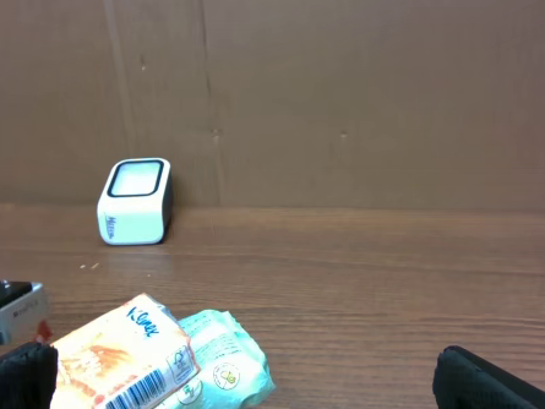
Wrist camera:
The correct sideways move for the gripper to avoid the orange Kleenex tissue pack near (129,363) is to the right.
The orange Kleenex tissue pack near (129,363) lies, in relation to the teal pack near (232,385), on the left side of it in the image.
